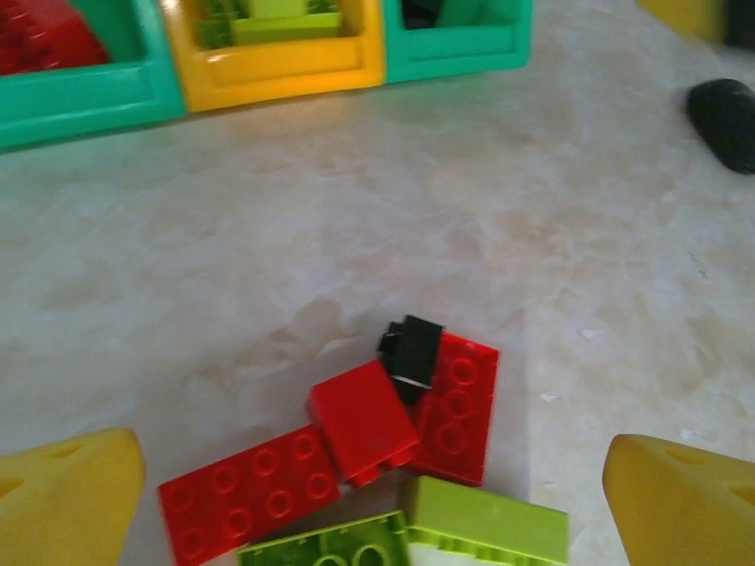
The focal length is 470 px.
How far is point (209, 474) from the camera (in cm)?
17.5
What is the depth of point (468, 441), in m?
0.204
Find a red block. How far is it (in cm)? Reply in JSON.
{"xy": [361, 421], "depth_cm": 18.7}
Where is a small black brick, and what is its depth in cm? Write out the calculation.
Position in the image: (413, 349)
Opposite edges: (378, 353), (436, 367)
Size in pixels = sqrt((436 - 378)^2 + (367 - 353)^2) = 60 px
Physical size ≈ 2.7 cm
Depth = focal length * physical size / size in pixels = 470 * 2.7 / 60 = 21.1 cm
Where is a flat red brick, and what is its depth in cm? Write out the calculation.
Position in the image: (243, 495)
Opposite edges: (168, 530), (330, 462)
Size in pixels = sqrt((330 - 168)^2 + (530 - 462)^2) = 176 px
Physical size ≈ 6.3 cm
Depth = focal length * physical size / size in pixels = 470 * 6.3 / 176 = 16.8 cm
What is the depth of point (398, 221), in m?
0.279
